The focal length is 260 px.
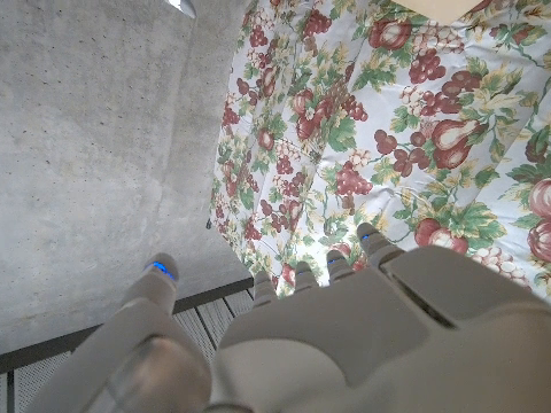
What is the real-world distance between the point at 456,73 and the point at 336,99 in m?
0.256

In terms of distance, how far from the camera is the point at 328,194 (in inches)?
27.79

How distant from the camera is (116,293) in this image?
120.9 centimetres

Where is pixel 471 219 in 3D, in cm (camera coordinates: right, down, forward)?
(34.4, 2.2, 46.3)

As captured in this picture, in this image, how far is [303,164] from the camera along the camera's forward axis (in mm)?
784

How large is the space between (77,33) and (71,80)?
0.112 meters

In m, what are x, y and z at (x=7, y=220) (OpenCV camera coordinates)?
(-0.843, 0.042, 0.768)

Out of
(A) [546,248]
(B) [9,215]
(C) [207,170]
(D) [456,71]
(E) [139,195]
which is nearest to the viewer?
(A) [546,248]

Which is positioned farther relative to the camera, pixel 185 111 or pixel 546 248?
pixel 185 111

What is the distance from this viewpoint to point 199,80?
2.992 ft

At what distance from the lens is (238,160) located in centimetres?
101.1

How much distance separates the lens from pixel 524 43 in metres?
0.444

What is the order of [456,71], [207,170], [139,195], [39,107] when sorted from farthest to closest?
[207,170] > [139,195] > [39,107] > [456,71]

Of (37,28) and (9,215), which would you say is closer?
(37,28)

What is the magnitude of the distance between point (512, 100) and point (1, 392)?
1.767 m

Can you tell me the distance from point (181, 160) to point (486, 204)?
964 mm

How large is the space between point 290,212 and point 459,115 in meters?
0.475

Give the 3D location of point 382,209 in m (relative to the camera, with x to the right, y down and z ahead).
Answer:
(0.257, 0.008, 0.625)

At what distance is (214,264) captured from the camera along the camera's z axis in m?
1.580

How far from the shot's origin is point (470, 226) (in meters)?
0.466

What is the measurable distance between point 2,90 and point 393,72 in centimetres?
93.3

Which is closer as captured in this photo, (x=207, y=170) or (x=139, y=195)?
(x=139, y=195)

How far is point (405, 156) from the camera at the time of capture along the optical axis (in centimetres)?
58.4
